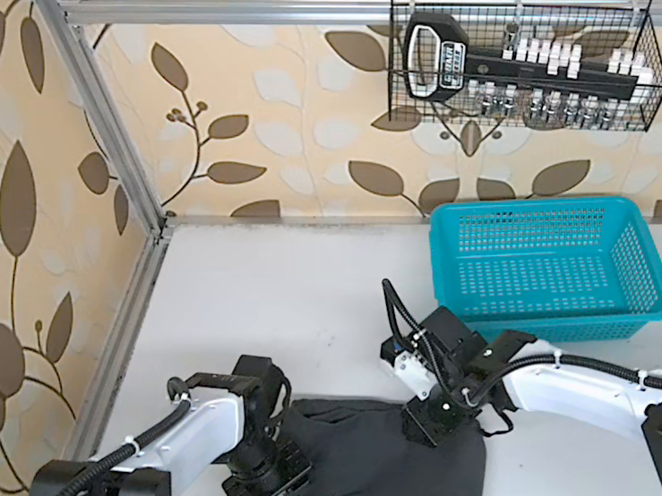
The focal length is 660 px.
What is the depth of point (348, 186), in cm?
121.2
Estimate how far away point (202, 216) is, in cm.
126.6
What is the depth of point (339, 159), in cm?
116.3
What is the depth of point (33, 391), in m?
0.906
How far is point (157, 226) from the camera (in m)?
1.253
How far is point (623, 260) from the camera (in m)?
1.115
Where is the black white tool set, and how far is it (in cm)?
(439, 64), 86.6 cm
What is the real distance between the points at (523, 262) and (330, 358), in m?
0.381
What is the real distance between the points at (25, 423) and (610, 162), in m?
0.994
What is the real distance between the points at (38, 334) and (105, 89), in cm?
39.9
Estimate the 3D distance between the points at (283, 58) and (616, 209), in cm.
59.4
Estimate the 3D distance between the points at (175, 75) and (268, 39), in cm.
17.0
